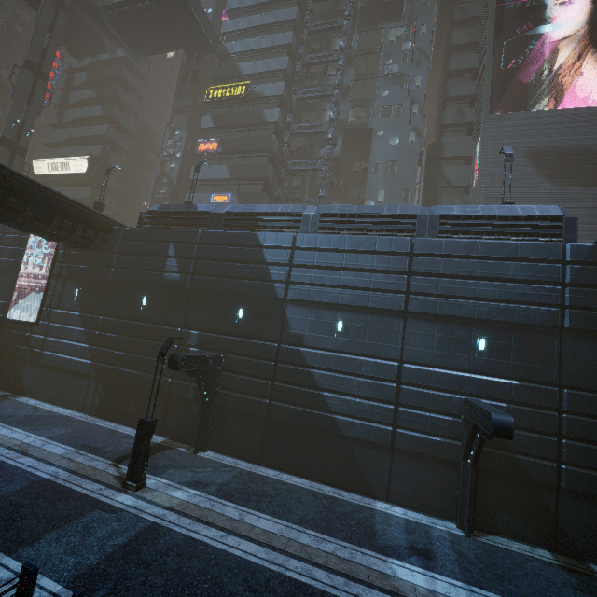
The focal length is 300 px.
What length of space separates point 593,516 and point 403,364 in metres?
8.26

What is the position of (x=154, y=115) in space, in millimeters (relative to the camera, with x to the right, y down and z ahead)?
(-22436, -28535, 46469)

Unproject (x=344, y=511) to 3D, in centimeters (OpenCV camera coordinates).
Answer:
(180, 831, 1163)

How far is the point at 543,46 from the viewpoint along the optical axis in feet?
133

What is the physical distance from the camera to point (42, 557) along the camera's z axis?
748 cm

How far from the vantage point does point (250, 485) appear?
12.6 meters

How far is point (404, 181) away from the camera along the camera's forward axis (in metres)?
27.9

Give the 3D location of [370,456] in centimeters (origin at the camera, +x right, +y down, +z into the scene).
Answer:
(323, 707, 1335)

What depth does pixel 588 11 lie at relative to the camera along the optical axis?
1255 inches

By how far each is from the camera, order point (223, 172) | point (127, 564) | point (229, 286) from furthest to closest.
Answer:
point (223, 172), point (229, 286), point (127, 564)

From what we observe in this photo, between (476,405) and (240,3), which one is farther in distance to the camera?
(240,3)

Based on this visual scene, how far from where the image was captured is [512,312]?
41.4 feet

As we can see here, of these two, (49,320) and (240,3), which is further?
(240,3)

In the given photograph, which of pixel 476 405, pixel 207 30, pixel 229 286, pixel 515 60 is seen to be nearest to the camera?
pixel 476 405

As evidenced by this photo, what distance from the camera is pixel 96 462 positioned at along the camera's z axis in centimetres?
1258

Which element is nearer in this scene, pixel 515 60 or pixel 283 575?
pixel 283 575

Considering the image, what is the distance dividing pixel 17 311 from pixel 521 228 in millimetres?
31195

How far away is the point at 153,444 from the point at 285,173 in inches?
1012

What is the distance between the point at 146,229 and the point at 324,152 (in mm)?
20084

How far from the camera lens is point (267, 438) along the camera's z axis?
14.8m

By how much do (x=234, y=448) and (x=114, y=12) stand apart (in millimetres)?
46000

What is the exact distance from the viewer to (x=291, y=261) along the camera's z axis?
16.2 metres

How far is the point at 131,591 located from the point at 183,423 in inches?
379
